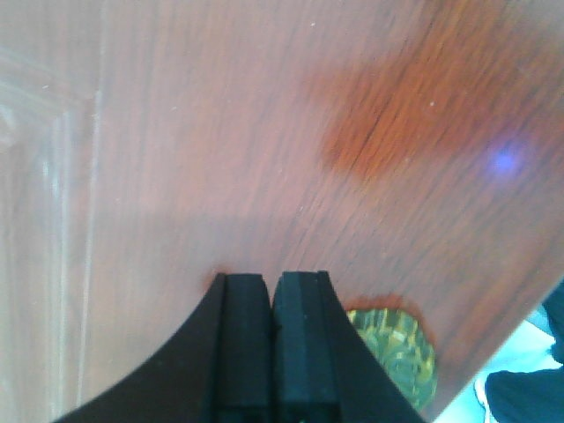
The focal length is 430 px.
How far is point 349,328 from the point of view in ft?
0.296

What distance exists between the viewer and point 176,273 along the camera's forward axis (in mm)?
212

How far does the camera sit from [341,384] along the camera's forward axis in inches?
2.86

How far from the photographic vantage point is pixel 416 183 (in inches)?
6.25

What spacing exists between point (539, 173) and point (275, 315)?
0.107m

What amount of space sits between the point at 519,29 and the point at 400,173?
0.057 meters

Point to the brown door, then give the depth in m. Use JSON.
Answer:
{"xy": [353, 132], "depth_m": 0.156}

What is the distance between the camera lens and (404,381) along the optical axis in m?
0.196

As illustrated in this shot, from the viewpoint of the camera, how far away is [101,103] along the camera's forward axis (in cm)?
17.6

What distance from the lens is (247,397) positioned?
7.3cm

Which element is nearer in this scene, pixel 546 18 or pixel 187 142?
pixel 546 18

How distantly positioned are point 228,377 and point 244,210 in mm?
109

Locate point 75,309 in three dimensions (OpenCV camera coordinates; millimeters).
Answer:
(-109, 65, 245)

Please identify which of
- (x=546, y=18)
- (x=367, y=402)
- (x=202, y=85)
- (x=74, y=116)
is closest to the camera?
(x=367, y=402)

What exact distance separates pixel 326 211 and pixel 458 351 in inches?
3.49

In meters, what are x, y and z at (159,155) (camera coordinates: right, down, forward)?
(-0.046, -0.015, 0.180)

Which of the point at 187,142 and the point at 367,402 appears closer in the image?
the point at 367,402

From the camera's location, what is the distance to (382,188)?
163mm
